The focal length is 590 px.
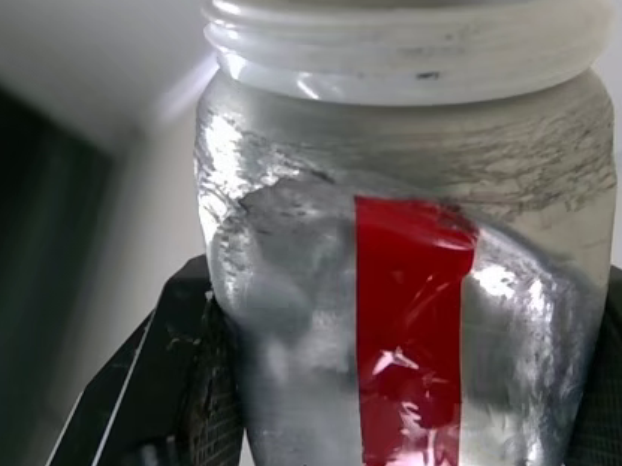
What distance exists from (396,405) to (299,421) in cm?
1.3

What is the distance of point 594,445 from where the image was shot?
0.072 meters

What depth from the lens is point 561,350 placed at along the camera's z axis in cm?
6.5

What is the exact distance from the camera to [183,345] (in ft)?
0.219

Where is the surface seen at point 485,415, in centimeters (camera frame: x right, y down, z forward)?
(2.0, 2.1, 6.7)

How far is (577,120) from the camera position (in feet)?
0.193

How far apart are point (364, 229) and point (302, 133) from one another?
0.037 ft

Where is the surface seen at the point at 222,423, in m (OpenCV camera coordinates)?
(-0.011, 0.023, 0.073)

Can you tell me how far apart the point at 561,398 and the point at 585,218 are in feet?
0.073

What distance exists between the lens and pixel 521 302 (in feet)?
0.198

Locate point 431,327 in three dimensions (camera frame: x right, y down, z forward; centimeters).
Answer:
(1.3, 1.0, 6.1)

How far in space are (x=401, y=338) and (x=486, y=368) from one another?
0.40 inches

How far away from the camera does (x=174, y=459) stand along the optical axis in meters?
0.059

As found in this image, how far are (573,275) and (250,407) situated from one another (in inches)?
1.70

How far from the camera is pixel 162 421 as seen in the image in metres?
0.059

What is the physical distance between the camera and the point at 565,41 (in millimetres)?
56

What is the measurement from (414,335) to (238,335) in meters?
0.021

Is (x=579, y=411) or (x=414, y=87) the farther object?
(x=579, y=411)

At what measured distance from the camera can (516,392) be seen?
6.6 centimetres
